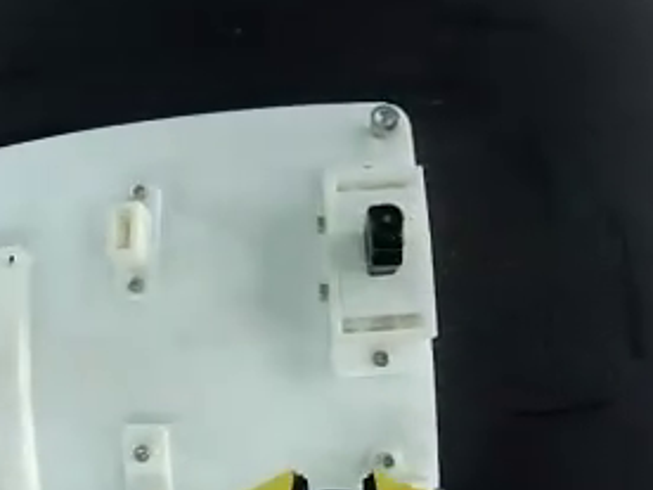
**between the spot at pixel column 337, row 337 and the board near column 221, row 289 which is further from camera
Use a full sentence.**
Out of the spot at pixel column 337, row 337 and the board near column 221, row 289, the one further from the camera is the board near column 221, row 289.

